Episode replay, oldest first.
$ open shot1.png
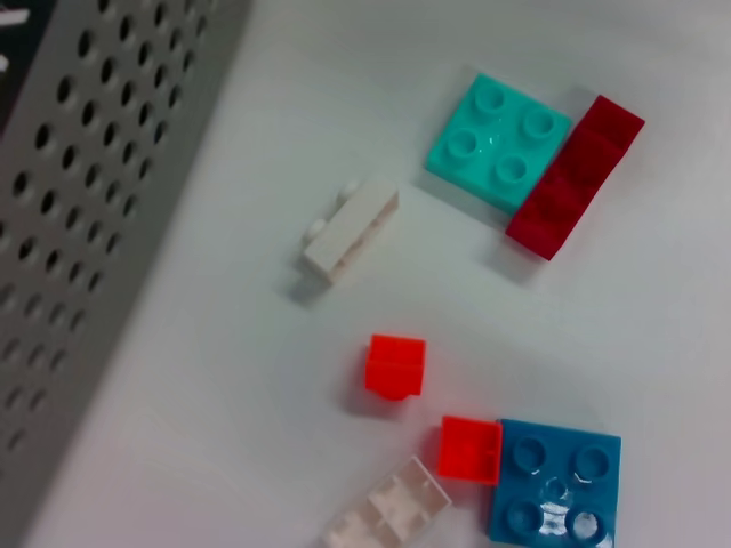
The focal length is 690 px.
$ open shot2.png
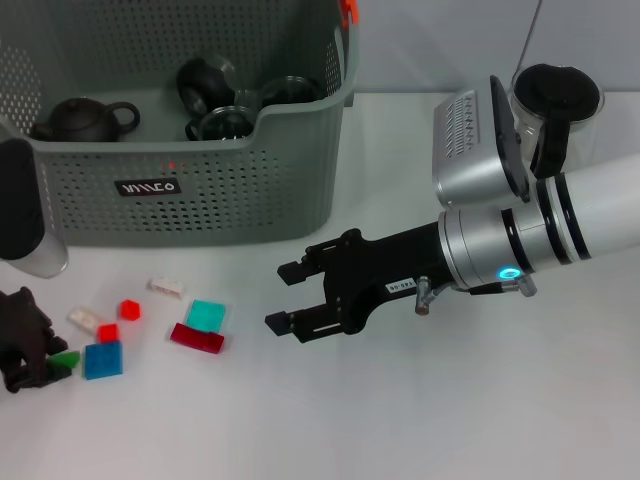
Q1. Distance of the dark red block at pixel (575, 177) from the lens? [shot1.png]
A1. 7.8 in.

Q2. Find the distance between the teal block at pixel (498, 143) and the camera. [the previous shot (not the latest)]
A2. 7.9 in.

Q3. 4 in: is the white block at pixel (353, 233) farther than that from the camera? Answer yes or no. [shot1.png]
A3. Yes.

